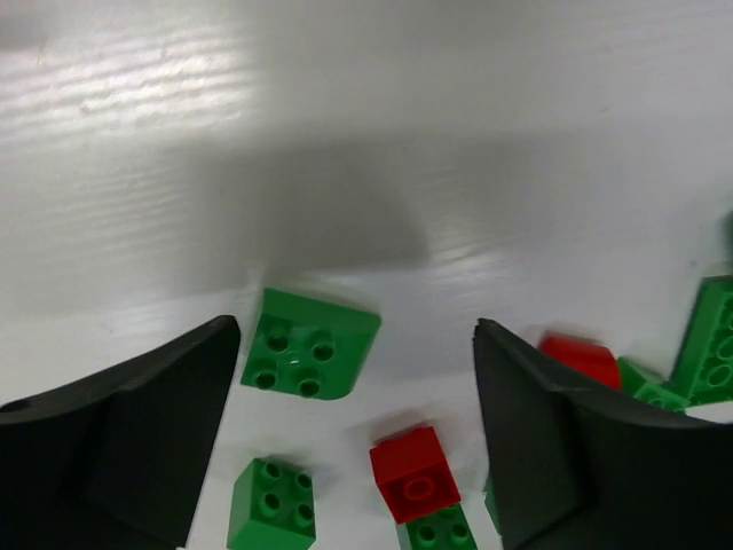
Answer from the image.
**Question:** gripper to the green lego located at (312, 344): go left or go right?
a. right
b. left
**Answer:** b.

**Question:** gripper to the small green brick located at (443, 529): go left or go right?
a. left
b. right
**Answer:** b.

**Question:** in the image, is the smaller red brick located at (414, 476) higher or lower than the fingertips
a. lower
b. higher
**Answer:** a.

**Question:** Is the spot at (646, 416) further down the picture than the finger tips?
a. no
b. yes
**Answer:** b.

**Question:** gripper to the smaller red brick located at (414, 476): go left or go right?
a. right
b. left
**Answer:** a.

